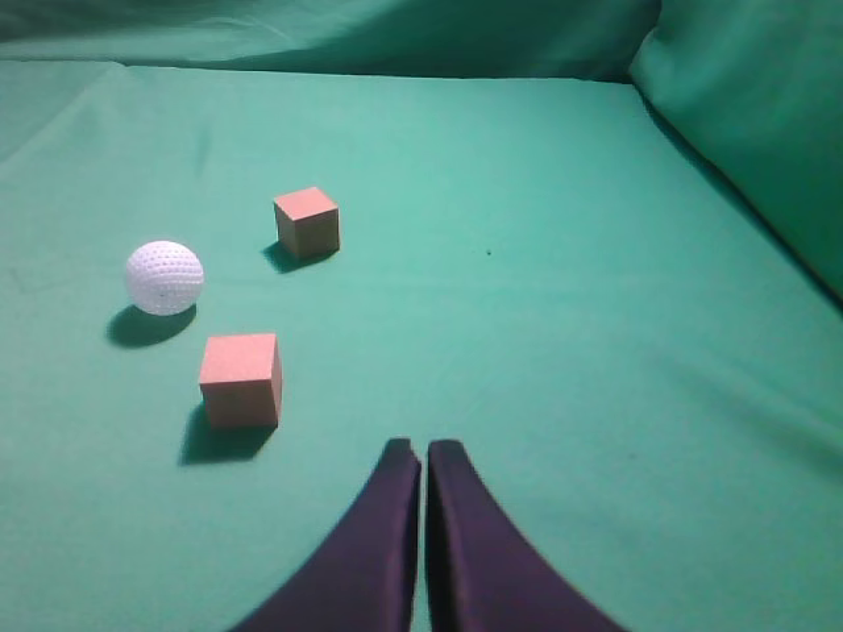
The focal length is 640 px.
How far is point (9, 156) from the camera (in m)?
0.495
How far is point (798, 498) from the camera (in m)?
0.265
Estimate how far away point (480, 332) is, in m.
0.343
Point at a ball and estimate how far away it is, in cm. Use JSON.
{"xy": [165, 277], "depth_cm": 32.6}
